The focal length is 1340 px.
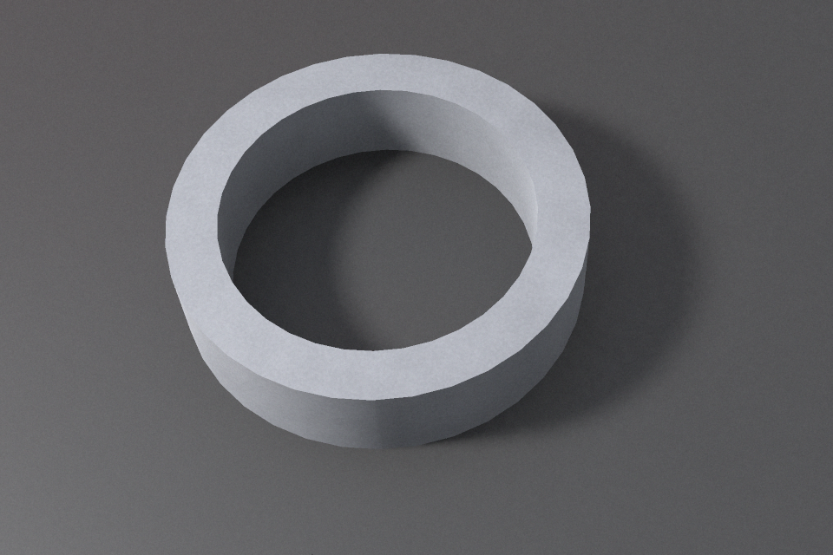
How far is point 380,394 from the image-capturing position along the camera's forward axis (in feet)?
0.949

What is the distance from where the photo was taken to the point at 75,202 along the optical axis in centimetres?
35.2

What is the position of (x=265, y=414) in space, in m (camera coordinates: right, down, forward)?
(-0.035, 0.032, 0.311)

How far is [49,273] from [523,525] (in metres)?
0.137

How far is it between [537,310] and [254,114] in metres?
0.090

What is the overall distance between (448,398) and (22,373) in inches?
4.21

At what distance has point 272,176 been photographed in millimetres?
345

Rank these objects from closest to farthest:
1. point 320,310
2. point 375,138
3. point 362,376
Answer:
1. point 362,376
2. point 320,310
3. point 375,138

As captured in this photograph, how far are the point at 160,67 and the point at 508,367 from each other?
146 mm

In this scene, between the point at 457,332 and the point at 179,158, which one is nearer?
the point at 457,332

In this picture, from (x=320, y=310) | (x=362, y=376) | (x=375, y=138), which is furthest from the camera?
(x=375, y=138)

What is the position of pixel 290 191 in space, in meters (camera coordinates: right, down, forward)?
(-0.033, -0.023, 0.351)

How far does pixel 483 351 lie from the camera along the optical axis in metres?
0.294

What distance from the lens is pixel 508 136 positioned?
32.7 cm

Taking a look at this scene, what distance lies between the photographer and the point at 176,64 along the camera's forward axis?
377 millimetres

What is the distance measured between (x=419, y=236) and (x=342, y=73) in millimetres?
46

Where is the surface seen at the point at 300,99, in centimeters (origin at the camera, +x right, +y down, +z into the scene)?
(-2.9, -4.5, 33.6)

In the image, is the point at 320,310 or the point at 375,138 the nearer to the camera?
the point at 320,310

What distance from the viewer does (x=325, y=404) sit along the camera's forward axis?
29.3 centimetres

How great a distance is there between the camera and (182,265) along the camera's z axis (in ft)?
1.017

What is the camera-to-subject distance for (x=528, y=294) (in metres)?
0.301

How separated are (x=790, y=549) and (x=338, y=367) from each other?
0.348 feet
